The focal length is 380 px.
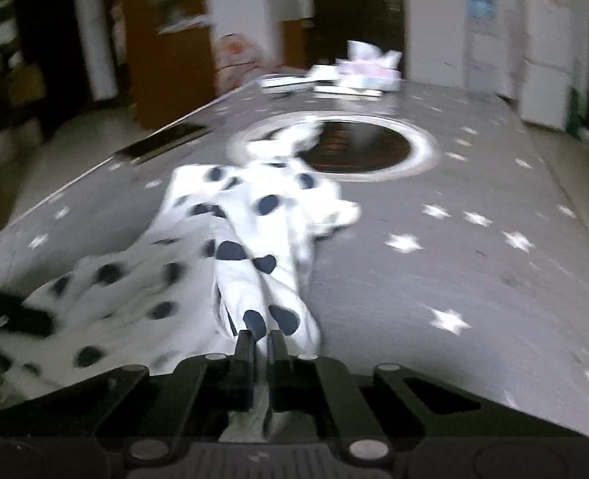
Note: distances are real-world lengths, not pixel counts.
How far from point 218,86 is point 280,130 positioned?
3.074 metres

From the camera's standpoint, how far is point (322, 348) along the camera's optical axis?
0.786ft

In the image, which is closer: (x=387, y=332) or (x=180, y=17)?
(x=387, y=332)

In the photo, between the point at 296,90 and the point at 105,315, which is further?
the point at 296,90

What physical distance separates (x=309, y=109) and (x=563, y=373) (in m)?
0.651

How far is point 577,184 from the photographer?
76.85 inches

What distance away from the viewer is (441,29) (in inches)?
126.66

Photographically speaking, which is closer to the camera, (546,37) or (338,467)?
(338,467)

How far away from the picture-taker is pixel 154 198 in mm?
424

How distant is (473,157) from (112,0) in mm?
4182

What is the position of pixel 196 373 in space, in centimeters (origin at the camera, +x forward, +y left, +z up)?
(8.4, 2.3, -3.2)

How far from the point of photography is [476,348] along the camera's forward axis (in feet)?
0.754

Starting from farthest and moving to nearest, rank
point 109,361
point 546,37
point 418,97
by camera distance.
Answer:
1. point 546,37
2. point 418,97
3. point 109,361

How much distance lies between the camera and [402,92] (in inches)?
33.91

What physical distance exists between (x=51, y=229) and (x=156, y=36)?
9.262 feet

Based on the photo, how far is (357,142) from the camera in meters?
0.563

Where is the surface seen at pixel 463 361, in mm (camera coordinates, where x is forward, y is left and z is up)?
(222, -114, -79)

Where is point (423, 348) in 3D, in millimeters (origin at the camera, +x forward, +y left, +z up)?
(235, -88, -72)

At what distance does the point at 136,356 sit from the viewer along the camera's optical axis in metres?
0.195

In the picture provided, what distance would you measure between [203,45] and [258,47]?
50.7 cm

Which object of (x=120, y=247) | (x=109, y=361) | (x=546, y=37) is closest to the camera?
(x=109, y=361)

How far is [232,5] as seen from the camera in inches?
114.41

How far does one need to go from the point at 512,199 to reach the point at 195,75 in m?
3.227
